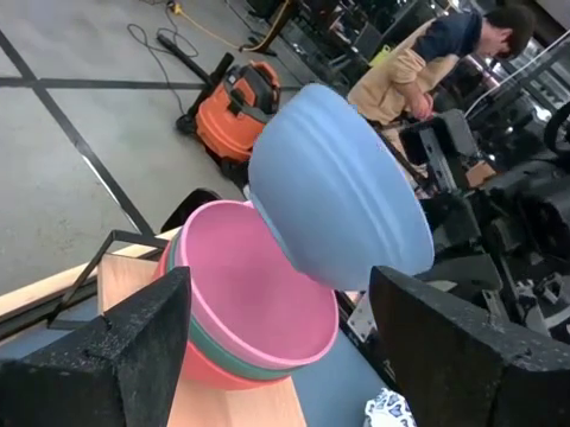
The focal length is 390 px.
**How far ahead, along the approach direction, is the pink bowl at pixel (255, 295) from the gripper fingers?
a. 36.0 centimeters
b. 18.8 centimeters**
b. 18.8 centimeters

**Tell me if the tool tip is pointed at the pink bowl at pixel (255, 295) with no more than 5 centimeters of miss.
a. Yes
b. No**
b. No

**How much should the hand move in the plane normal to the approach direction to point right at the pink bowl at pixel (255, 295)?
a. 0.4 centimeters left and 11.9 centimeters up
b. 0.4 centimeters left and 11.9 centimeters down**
b. 0.4 centimeters left and 11.9 centimeters down

